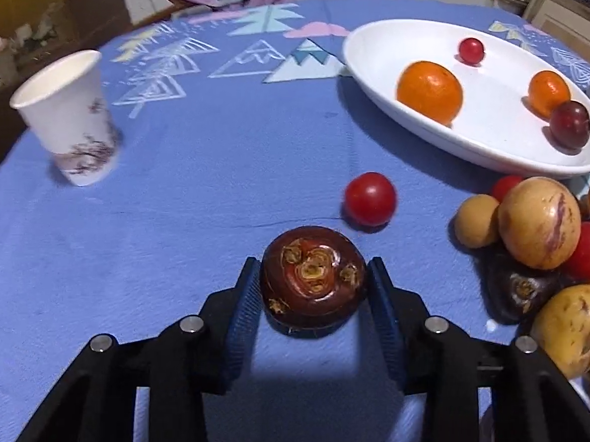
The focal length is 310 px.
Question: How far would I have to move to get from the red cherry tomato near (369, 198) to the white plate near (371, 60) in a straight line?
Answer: Straight-line distance, the red cherry tomato to the white plate: 0.167 m.

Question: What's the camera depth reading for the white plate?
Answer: The depth of the white plate is 0.259 m.

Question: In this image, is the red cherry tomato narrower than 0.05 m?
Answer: yep

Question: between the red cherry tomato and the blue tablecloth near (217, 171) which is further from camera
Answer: Of the red cherry tomato and the blue tablecloth, the camera is farther from the blue tablecloth.

